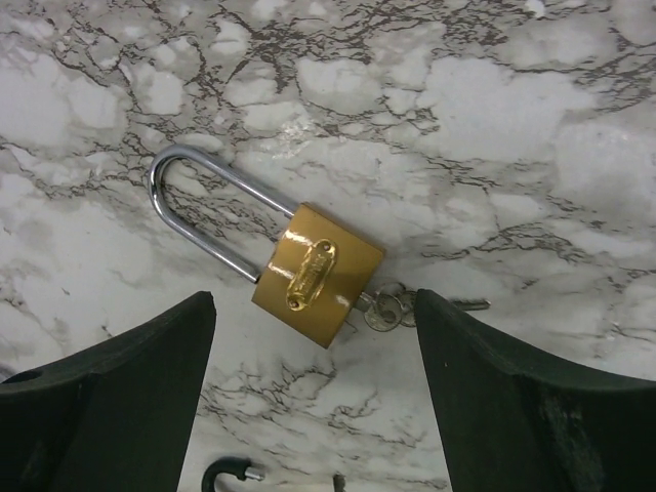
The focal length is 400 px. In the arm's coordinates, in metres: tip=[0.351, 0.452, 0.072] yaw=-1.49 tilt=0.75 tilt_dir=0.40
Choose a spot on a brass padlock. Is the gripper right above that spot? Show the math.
Brass padlock: at (320, 275)
Spot straight below the gripper: (339, 279)
Gap right in the image ≈ -0.009 m
Gap up in the image ≈ 0.002 m
Image right, in the arm's axes = (cos(yaw), sin(yaw)) = (cos(-1.49), sin(-1.49)) = (0.081, -0.997)
Image up, in the arm's axes = (-sin(yaw), cos(yaw)) = (0.997, 0.081)
Move = gap right · image right + gap up · image up = -0.009 · (0.081, -0.997) + 0.002 · (0.997, 0.081) = (0.001, 0.009) m
New position = tip + move = (0.351, 0.452) + (0.001, 0.009) = (0.352, 0.461) m
Distance to move = √(0.001² + 0.009²) = 0.009 m
Lined up (within 0.02 m)? 0.009 < 0.02, so yes
